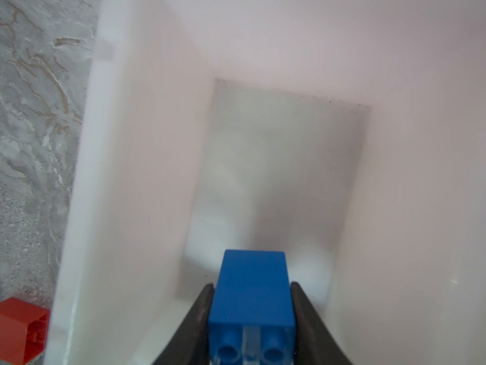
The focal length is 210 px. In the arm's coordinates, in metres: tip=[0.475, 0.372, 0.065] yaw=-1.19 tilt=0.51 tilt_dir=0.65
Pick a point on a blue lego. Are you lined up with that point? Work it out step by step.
Blue lego: at (252, 321)
Spot straight below the gripper: (248, 294)
Gap right in the image ≈ 0.004 m
Gap up in the image ≈ 0.003 m
Image right, in the arm's axes = (cos(yaw), sin(yaw)) = (cos(-1.19), sin(-1.19)) = (0.372, -0.928)
Image up, in the arm's axes = (-sin(yaw), cos(yaw)) = (0.928, 0.372)
Move = gap right × image right + gap up × image up = 0.004 × (0.372, -0.928) + 0.003 × (0.928, 0.372) = (0.004, -0.003) m
Target = tip + move = (0.475, 0.372) + (0.004, -0.003) = (0.479, 0.369) m
Length of the move = √(0.004² + (-0.003)²) = 0.005 m
Lined up (within 0.02 m)? 0.005 < 0.02, so yes
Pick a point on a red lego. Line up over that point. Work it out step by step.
Red lego: at (15, 321)
Spot straight below the gripper: (248, 294)
Gap right in the image ≈ -0.179 m
Gap up in the image ≈ -0.046 m
Image right, in the arm's axes = (cos(yaw), sin(yaw)) = (cos(-1.19), sin(-1.19)) = (0.372, -0.928)
Image up, in the arm's axes = (-sin(yaw), cos(yaw)) = (0.928, 0.372)
Move = gap right × image right + gap up × image up = -0.179 × (0.372, -0.928) + (-0.046) × (0.928, 0.372) = (-0.109, 0.149) m
Target = tip + move = (0.475, 0.372) + (-0.109, 0.149) = (0.366, 0.521) m
Length of the move = √((-0.109)² + 0.149²) = 0.185 m
Lined up to begin with (within 0.02 m)? 0.185 ≥ 0.02, so no
